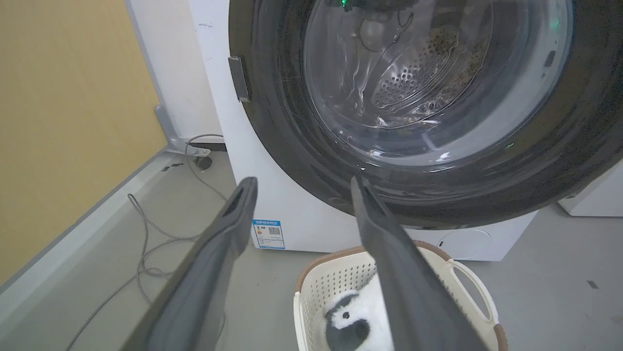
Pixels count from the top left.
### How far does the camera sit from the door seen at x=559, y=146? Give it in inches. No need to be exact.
Roughly 12 in.

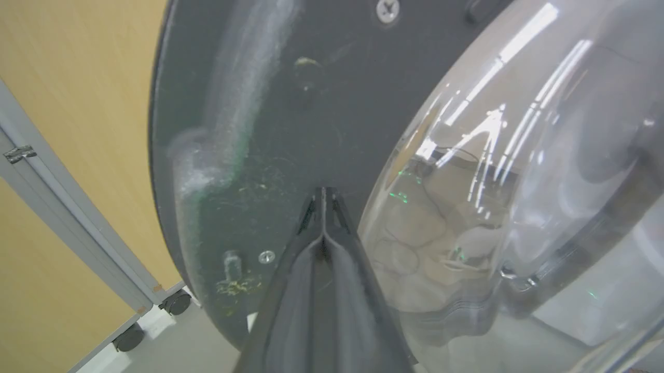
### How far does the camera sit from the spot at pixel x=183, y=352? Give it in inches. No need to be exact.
Roughly 23 in.

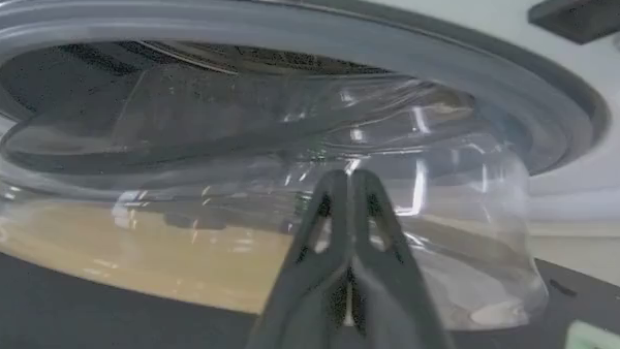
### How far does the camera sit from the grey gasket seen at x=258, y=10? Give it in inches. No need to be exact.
Roughly 5 in.

